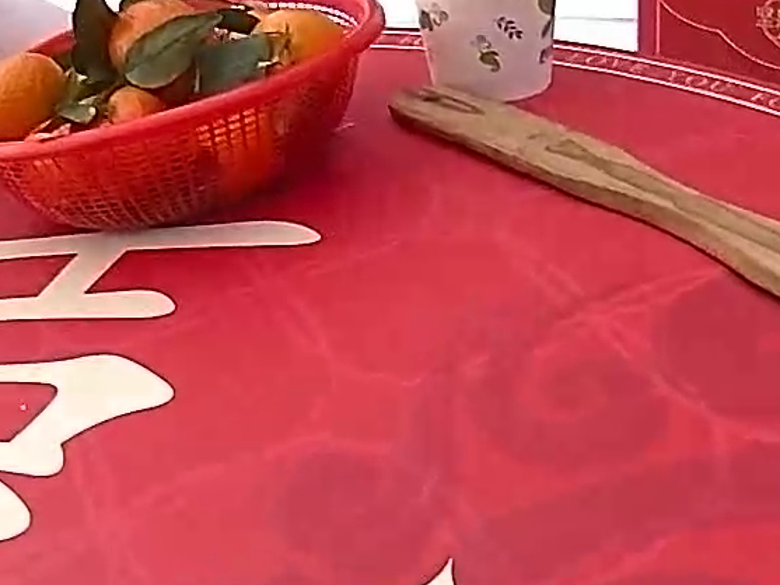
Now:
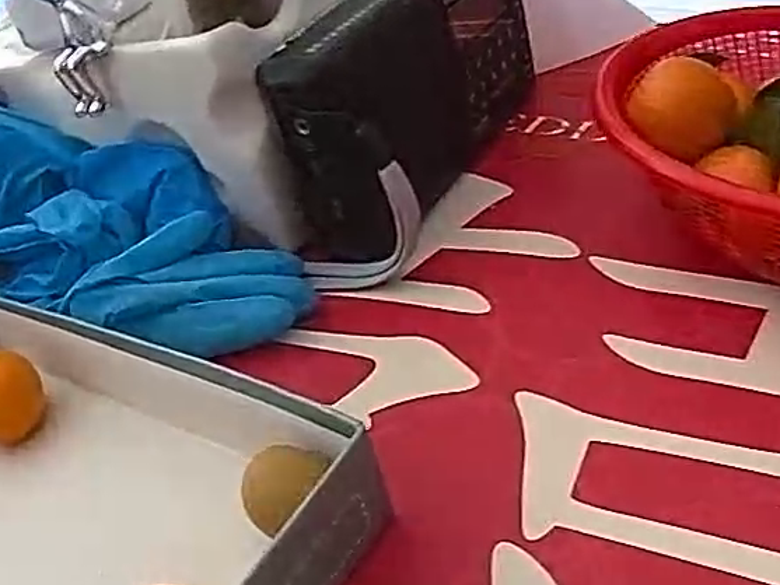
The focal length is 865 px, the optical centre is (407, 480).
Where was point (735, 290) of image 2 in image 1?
[61, 244]
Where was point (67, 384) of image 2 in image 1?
out of view
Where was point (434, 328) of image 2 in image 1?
out of view
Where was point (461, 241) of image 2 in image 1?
out of view
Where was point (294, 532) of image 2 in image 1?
out of view
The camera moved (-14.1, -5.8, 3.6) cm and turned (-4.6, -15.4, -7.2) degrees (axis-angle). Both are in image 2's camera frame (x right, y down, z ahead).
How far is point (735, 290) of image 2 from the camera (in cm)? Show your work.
In image 1: (61, 244)
Lens distortion: too large to triangulate
Estimated depth: about 26.7 cm
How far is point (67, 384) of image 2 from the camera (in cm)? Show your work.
In image 1: out of view, so can't triangulate
Estimated depth: about 30.7 cm
